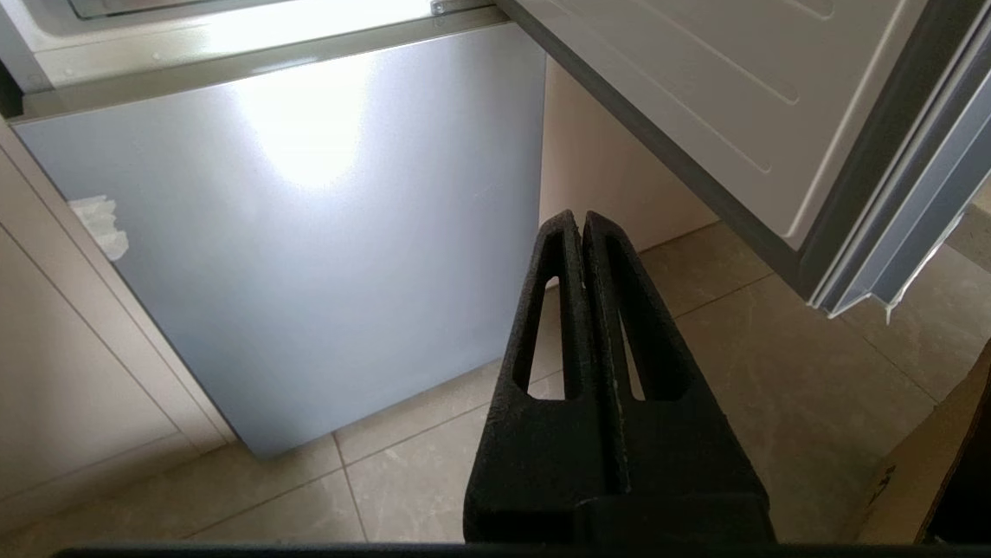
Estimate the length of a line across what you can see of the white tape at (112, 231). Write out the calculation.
True span ≈ 7.5 cm
Edge pixels: (87, 198), (126, 250)
Apparent span = √((126 - 87)² + (250 - 198)²) = 65 px
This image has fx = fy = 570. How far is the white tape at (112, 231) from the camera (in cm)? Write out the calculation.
Distance = focal length · true span / apparent span = 570 · 7.5 / 65 = 65.8 cm
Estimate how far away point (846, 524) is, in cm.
102.7
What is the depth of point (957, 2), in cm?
25.2
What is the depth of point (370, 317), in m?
0.953
